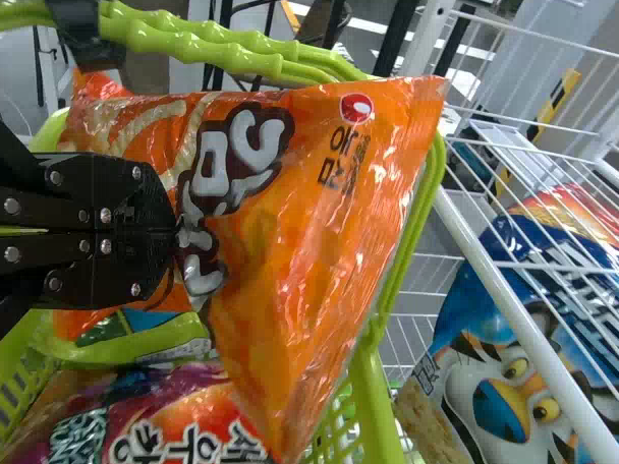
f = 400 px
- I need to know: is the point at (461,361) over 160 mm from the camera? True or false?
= true
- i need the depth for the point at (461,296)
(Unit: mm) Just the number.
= 419
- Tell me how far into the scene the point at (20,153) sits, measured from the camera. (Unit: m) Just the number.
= 0.110
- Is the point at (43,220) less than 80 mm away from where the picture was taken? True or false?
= false
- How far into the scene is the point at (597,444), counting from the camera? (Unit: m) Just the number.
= 0.164
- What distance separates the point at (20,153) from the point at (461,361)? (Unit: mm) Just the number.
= 387
